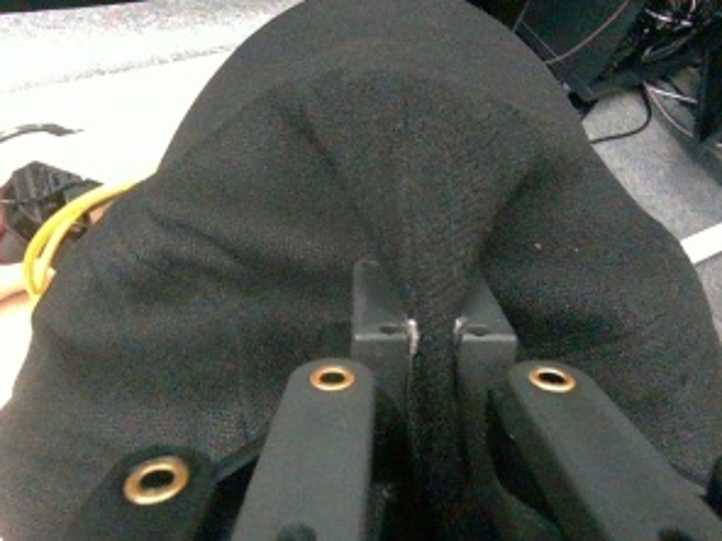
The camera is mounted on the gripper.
Of the surface at [128, 378] and the surface at [706, 154], which sits deeper in the scene?
=> surface at [706, 154]
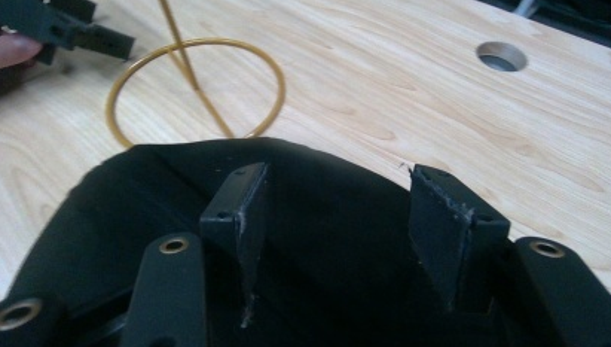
Of the surface at [75, 32] and the surface at [543, 12], which sits deeper in the scene?
=> surface at [543, 12]
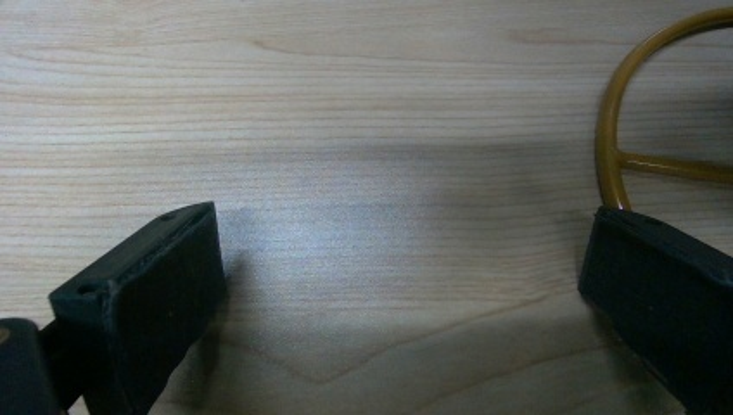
Of the surface at [104, 379] and the surface at [531, 239], which sits deeper in the scene?
=> surface at [531, 239]
